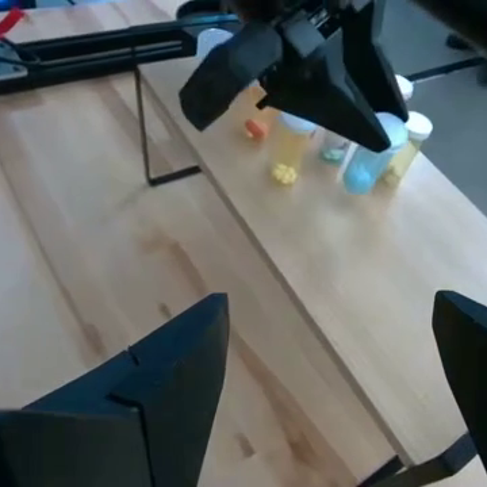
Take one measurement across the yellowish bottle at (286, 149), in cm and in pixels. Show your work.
True span: about 2.8 cm
Endpoints: (270, 143), (305, 156)
Span in the image = sqrt((305 - 270)^2 + (156 - 143)^2) = 37 px
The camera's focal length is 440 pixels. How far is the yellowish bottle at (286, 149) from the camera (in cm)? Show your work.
Distance = focal length * true span / span in the image = 440 * 2.8 / 37 = 33.3 cm
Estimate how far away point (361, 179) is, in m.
0.314
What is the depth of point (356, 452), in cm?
38.1
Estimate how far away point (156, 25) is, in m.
0.661
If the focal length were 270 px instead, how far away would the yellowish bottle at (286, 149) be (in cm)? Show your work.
Distance = focal length * true span / span in the image = 270 * 2.8 / 37 = 20.4 cm
